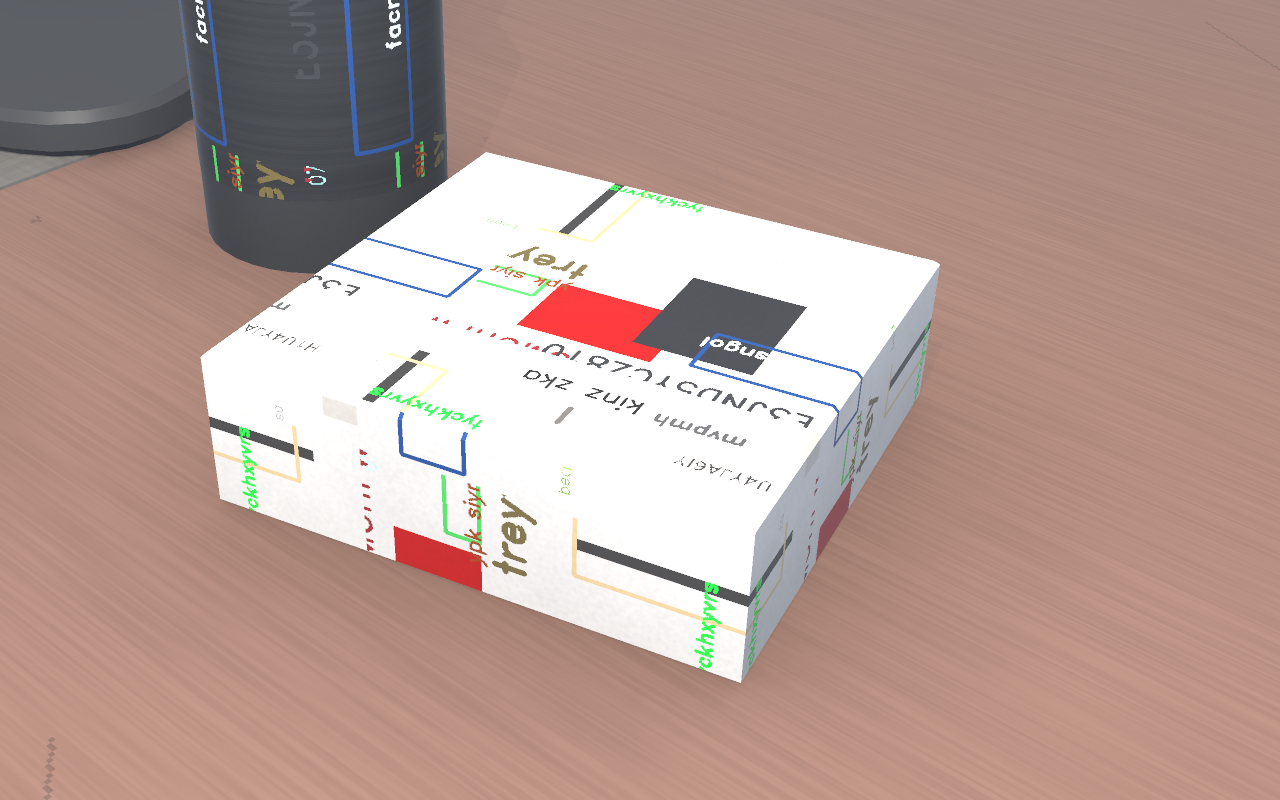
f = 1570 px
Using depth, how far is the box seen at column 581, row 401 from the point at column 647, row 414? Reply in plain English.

0.4 inches or so.

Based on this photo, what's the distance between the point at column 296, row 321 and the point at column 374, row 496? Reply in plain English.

Close to 1.2 inches.

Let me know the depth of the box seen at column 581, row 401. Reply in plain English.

Maybe 8.4 inches.

